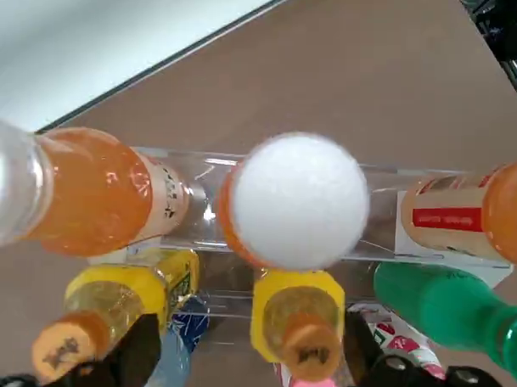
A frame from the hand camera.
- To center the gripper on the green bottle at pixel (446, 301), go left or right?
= right
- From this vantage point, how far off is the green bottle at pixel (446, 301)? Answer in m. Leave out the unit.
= 0.25
